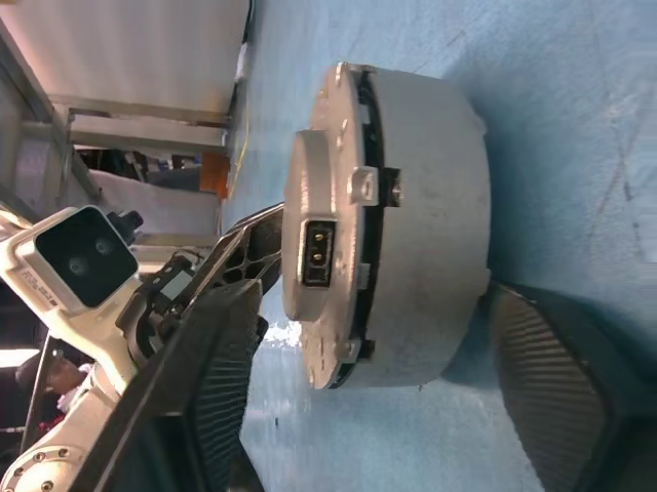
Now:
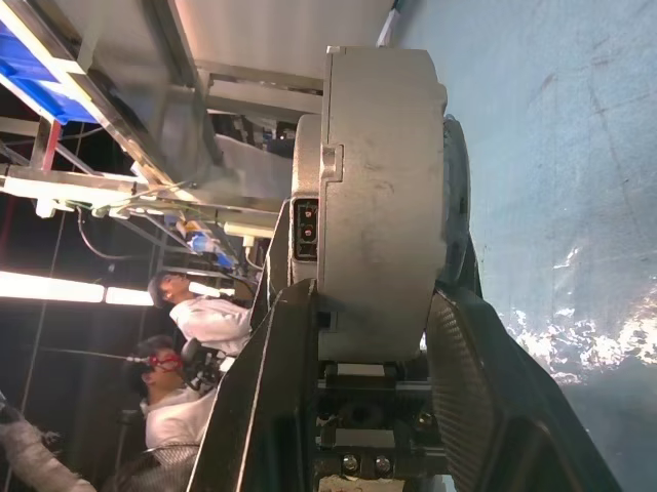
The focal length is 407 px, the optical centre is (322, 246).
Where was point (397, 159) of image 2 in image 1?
moved
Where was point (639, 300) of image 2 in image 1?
hidden
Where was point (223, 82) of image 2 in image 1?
[87, 117]
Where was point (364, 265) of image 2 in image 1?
moved
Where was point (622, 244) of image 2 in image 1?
hidden
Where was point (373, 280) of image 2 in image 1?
moved
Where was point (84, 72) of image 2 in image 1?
out of view
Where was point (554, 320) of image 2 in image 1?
hidden
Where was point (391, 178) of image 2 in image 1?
moved
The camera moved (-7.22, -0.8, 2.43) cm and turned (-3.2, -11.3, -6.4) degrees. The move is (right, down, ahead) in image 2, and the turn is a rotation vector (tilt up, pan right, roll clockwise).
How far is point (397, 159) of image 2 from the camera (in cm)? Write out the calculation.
Match in image 1: it moved, so can't triangulate
Depth by eye: about 8.4 cm
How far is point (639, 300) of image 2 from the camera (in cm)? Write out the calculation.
Match in image 1: hidden, so can't triangulate
Depth by eye: about 16.3 cm
